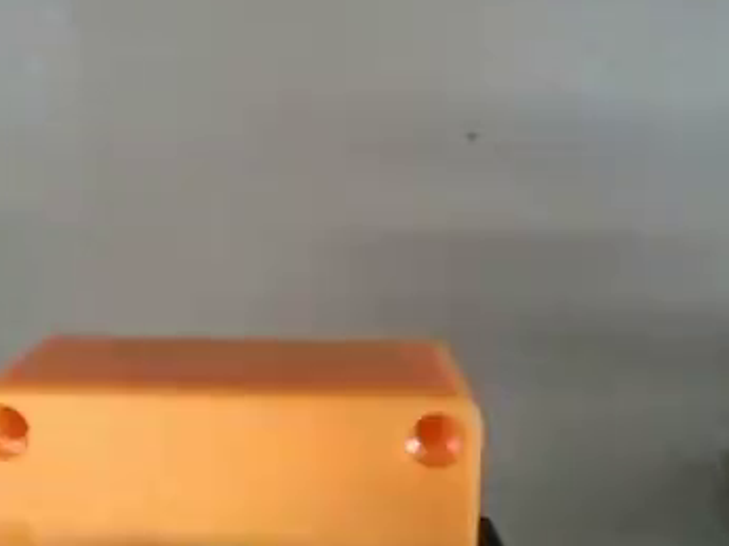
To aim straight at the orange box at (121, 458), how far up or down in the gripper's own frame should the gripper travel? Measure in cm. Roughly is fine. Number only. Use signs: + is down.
-3
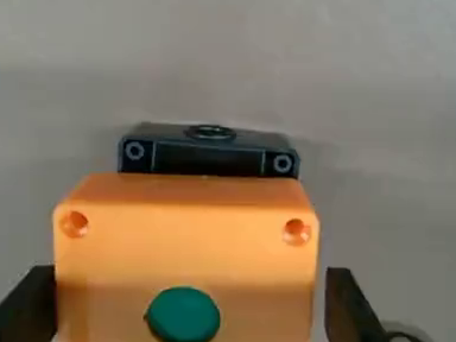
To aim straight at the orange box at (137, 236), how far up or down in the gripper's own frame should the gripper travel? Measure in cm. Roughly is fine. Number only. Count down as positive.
-2
